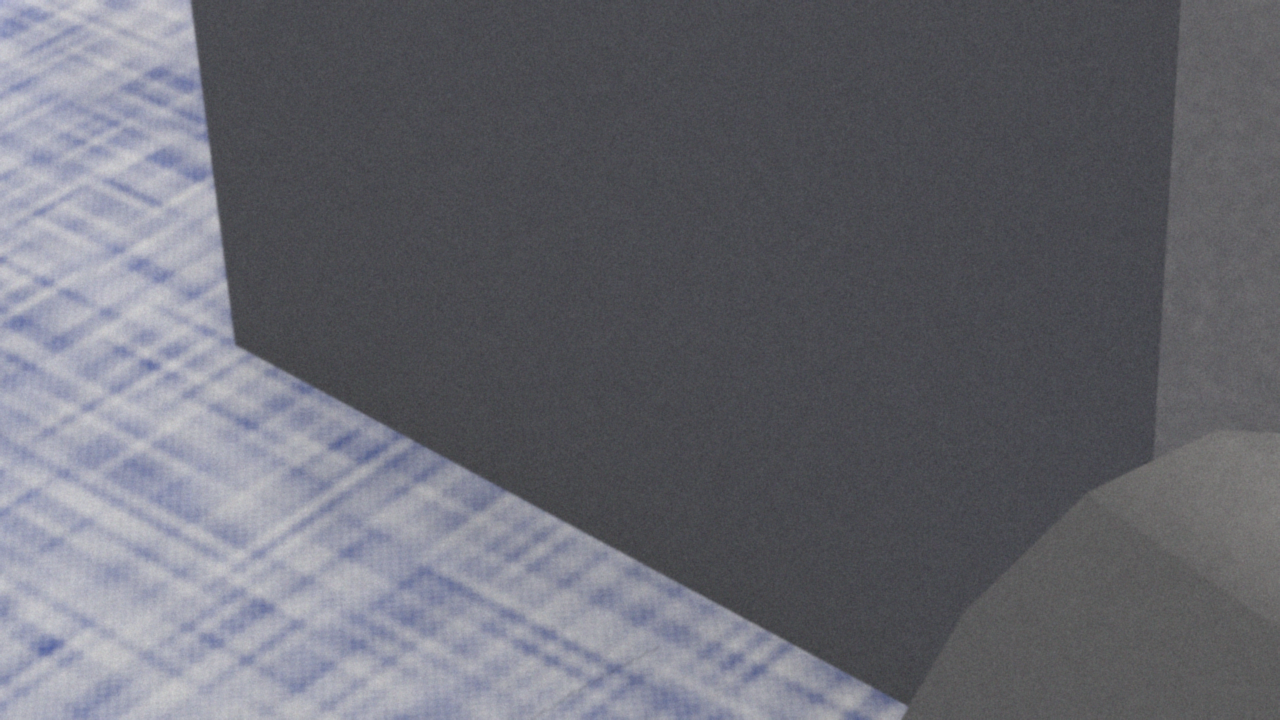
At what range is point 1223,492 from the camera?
374 millimetres

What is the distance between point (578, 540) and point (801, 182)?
13.0 cm

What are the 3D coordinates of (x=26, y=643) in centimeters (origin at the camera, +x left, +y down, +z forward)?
(12.9, 6.0, 70.3)

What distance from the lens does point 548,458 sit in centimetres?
72.4

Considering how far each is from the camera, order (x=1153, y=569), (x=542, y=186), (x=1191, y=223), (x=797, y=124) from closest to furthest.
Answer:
(x=1153, y=569) < (x=1191, y=223) < (x=797, y=124) < (x=542, y=186)

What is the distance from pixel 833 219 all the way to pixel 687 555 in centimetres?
10.8

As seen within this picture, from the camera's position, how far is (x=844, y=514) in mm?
662

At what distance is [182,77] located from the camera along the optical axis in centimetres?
90.1

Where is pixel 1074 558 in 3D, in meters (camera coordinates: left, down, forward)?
(-0.048, 0.022, 0.370)

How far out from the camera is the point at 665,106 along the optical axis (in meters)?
0.64

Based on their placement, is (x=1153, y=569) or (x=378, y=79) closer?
(x=1153, y=569)

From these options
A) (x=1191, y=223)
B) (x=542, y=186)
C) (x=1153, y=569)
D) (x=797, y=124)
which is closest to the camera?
(x=1153, y=569)

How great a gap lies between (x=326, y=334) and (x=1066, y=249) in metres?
0.23

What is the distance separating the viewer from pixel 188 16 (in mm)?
930

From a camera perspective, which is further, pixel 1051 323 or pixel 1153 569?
pixel 1051 323

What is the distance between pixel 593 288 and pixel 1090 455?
126 millimetres

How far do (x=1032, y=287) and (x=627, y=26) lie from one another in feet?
0.33

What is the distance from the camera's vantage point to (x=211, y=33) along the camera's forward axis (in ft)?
2.43

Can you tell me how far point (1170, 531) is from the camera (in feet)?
1.21

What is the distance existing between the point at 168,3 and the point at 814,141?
0.36 metres

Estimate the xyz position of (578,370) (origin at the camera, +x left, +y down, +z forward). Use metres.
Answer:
(0.013, 0.002, 0.702)

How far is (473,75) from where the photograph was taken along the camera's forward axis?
0.68 meters
